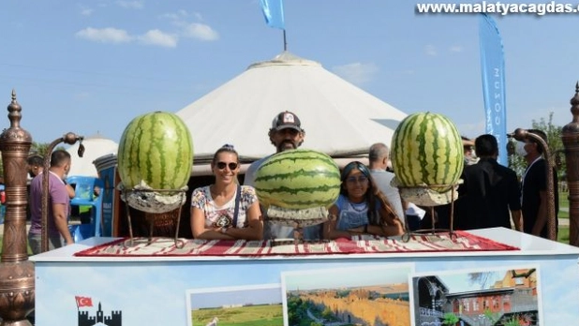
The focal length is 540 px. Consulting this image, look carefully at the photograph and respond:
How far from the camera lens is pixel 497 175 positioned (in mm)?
4898

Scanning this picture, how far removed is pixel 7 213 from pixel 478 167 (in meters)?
3.88

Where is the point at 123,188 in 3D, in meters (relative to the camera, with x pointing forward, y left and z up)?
(2.96, 0.92, -0.14)

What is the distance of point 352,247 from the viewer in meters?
2.85

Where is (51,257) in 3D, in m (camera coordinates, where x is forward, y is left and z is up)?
(2.73, 1.22, -0.48)

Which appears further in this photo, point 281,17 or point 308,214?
point 281,17

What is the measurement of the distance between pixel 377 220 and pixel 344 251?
34.8 inches

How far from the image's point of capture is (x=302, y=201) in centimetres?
283

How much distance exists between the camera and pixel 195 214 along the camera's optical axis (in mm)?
3416

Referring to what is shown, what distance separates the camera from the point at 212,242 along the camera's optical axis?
3208 millimetres

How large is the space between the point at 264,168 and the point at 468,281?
122cm

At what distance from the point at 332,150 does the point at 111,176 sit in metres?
3.87

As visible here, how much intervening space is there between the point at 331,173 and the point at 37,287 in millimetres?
1617

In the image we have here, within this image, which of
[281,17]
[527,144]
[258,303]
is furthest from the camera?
[281,17]

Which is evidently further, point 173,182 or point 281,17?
point 281,17

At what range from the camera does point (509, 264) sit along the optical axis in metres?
2.75

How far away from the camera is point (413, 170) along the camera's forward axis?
303 cm

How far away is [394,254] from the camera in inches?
107

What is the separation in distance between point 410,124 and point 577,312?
1310 mm

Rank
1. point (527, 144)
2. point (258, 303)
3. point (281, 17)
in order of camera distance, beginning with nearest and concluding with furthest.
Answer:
point (258, 303) → point (527, 144) → point (281, 17)

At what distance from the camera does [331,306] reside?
2.72 meters

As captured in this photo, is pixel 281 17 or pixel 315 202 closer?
pixel 315 202

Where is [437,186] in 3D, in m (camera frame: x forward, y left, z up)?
(3.00, -0.83, -0.13)
